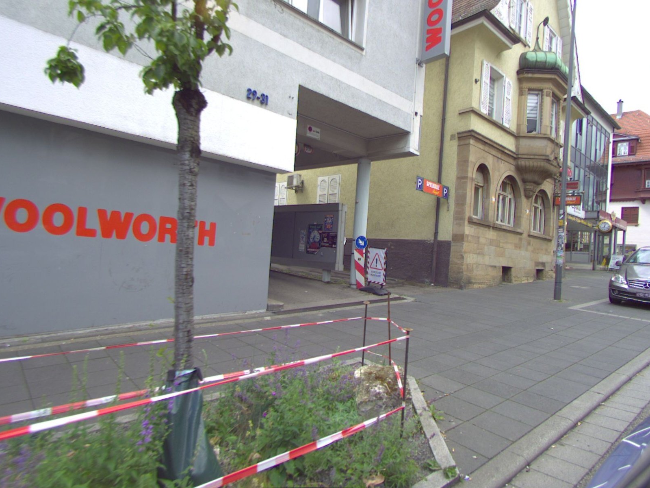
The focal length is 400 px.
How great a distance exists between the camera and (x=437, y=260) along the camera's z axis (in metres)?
12.7

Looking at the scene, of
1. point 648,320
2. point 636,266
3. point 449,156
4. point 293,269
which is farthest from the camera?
point 293,269

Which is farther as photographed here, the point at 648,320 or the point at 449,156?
the point at 449,156

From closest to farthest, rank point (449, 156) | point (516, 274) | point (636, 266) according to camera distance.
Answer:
point (636, 266) → point (449, 156) → point (516, 274)

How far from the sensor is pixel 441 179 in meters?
12.8

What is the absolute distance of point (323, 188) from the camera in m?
16.9

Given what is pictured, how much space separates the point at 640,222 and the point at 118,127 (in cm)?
4517

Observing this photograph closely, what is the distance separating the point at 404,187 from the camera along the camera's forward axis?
45.5ft

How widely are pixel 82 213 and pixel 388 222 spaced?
10536 millimetres

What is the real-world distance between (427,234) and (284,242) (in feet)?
15.1

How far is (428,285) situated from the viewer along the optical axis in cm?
1204

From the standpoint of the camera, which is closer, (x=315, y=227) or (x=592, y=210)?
(x=315, y=227)

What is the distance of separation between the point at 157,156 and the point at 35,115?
5.09 feet

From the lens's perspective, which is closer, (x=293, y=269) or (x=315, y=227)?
(x=315, y=227)

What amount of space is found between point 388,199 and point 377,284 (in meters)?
4.00

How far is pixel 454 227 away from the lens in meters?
12.4

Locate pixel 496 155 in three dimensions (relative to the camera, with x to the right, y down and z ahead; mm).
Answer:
(5586, -2775, 13335)

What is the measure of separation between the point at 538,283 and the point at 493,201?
131 inches

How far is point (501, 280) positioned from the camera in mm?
13618

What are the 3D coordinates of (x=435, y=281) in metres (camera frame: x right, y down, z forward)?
(3.43, 1.12, 12.71)

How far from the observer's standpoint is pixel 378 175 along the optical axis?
48.3 feet

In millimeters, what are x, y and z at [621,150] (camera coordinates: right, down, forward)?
(27936, -8487, 38925)

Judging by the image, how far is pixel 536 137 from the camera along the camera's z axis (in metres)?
14.3
